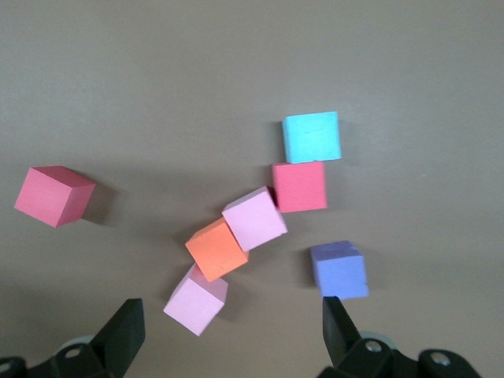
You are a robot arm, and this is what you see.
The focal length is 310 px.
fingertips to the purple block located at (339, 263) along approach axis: 22.3 cm
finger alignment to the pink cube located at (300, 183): right by 7.1 cm, up by 4.3 cm
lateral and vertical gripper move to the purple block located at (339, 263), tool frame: right by 12.3 cm, down by 6.1 cm
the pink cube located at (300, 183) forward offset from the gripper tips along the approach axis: 22.4 cm
